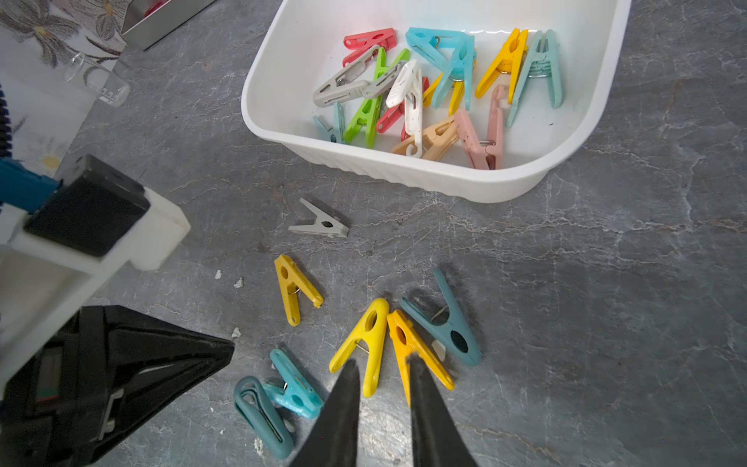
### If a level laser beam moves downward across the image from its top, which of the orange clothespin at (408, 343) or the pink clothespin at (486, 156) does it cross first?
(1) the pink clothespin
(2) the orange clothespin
1

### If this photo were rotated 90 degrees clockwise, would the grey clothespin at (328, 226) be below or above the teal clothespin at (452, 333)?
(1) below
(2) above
2

